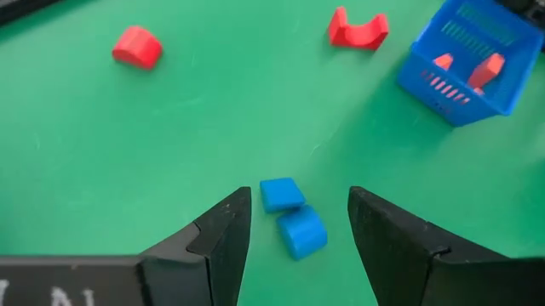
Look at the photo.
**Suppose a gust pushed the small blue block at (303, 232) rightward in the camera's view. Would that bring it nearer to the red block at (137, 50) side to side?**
no

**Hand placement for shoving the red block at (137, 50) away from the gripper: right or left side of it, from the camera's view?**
right

